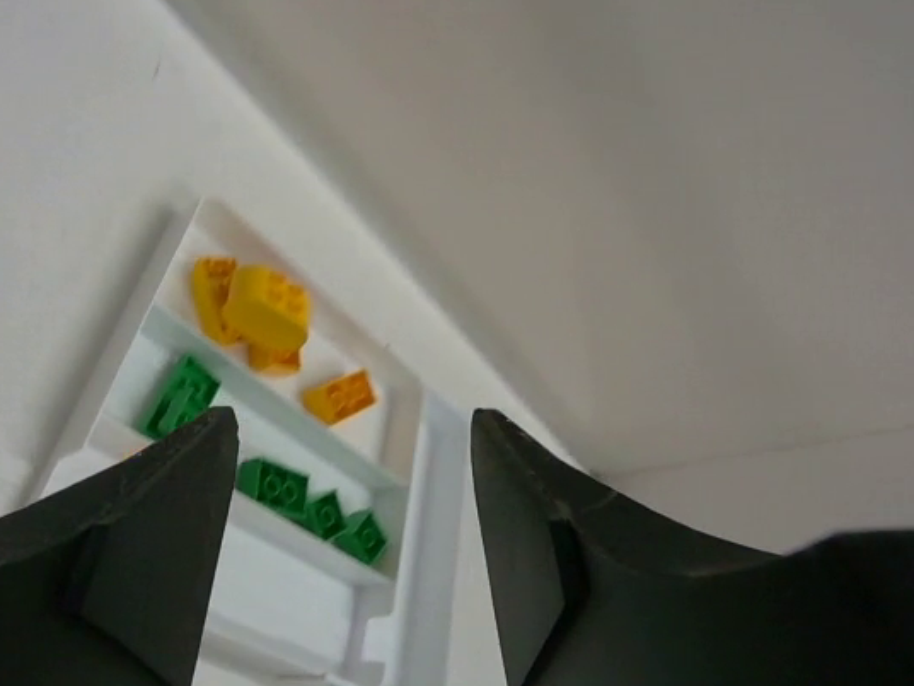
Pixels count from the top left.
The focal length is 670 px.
1. How far apart are the fingertips and the green lego near (360,540) in mm? Leave out the unit.
369
